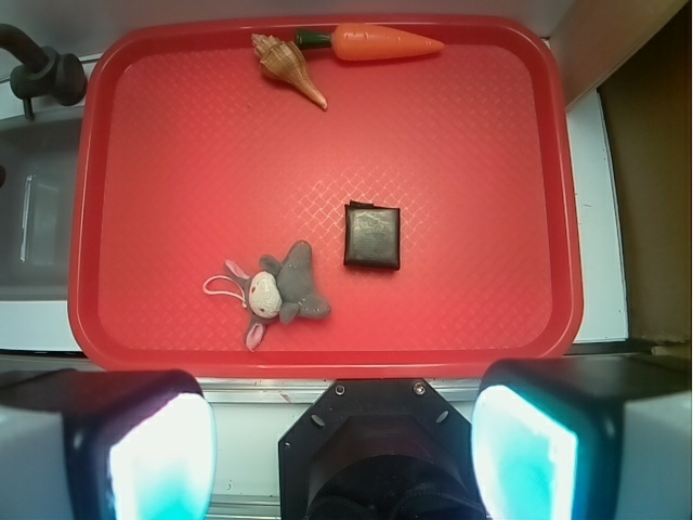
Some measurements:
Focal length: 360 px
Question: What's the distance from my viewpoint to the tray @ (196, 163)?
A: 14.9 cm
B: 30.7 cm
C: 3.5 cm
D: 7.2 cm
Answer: B

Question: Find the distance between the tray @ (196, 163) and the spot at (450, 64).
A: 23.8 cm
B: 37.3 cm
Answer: A

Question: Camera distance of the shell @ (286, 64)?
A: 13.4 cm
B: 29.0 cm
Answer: B

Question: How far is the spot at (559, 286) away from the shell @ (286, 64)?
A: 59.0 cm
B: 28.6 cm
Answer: B

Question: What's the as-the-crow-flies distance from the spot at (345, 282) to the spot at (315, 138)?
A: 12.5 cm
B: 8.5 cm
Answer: A

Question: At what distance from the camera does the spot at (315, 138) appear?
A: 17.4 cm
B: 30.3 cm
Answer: B

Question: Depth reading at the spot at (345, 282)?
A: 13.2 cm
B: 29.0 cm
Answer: B

